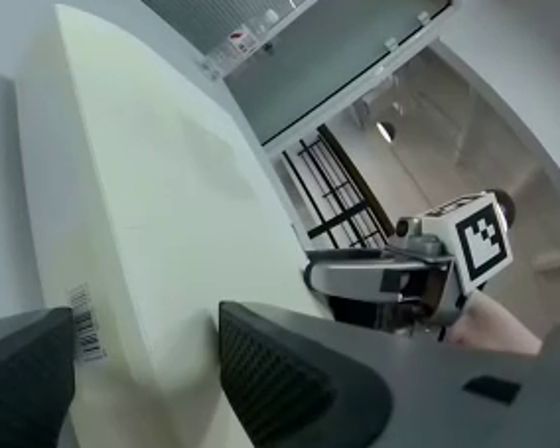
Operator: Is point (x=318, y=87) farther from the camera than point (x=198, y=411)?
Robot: Yes
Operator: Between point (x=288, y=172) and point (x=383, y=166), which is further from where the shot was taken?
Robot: Point (x=383, y=166)
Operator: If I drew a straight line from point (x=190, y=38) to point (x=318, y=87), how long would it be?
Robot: About 1.18 m
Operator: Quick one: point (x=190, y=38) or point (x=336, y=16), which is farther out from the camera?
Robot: Point (x=336, y=16)
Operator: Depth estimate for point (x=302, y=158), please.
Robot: About 2.73 m
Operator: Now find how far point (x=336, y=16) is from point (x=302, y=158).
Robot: About 1.26 m
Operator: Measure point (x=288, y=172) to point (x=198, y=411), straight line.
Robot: About 2.70 m
